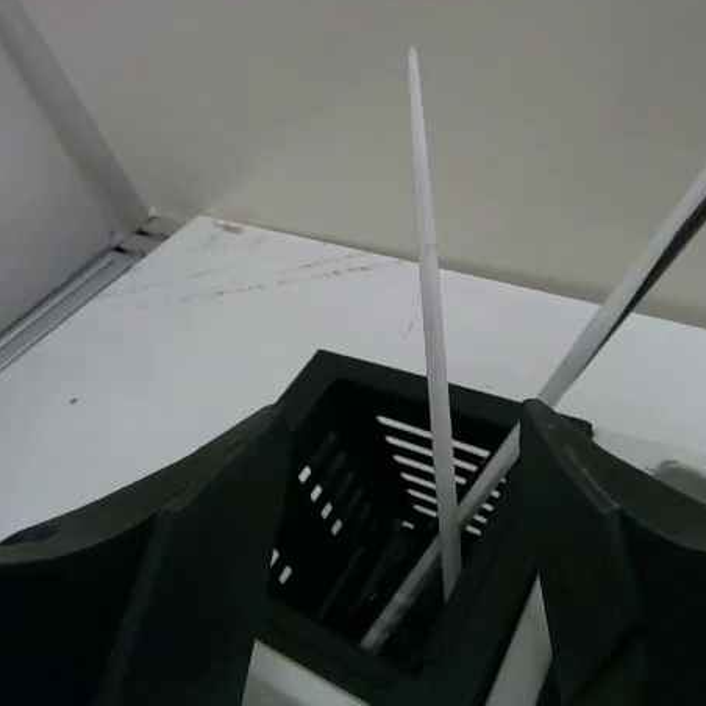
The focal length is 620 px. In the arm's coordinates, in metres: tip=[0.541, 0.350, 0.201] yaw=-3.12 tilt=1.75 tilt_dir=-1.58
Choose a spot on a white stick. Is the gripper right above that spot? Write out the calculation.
White stick: pixel (445, 558)
Spot straight below the gripper: (441, 540)
Error right in the image ≈ 0.001 m
Error up in the image ≈ -0.005 m
Image right, in the arm's axes = (cos(yaw), sin(yaw)) = (cos(-3.12), sin(-3.12)) = (-1.000, -0.022)
Image up, in the arm's axes = (-sin(yaw), cos(yaw)) = (0.022, -1.000)
Move = error right · image right + error up · image up = 0.001 · (-1.000, -0.022) + (-0.005) · (0.022, -1.000) = (-0.001, 0.005) m
Goal = tip + move = (0.541, 0.350) + (-0.001, 0.005) = (0.540, 0.355) m
Length of the move = √((-0.001)² + 0.005²) = 0.005 m
Lined up (within 0.02 m)? 0.005 < 0.02, so yes
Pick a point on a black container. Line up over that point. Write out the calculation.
Black container: pixel (358, 519)
Spot straight below the gripper: (441, 540)
Error right in the image ≈ -0.043 m
Error up in the image ≈ 0.047 m
Image right, in the arm's axes = (cos(yaw), sin(yaw)) = (cos(-3.12), sin(-3.12)) = (-1.000, -0.022)
Image up, in the arm's axes = (-sin(yaw), cos(yaw)) = (0.022, -1.000)
Move = error right · image right + error up · image up = -0.043 · (-1.000, -0.022) + 0.047 · (0.022, -1.000) = (0.044, -0.046) m
Goal = tip + move = (0.541, 0.350) + (0.044, -0.046) = (0.585, 0.304) m
Length of the move = √(0.044² + (-0.046)²) = 0.064 m
Lined up before the move (within 0.02 m)? 0.064 ≥ 0.02, so no
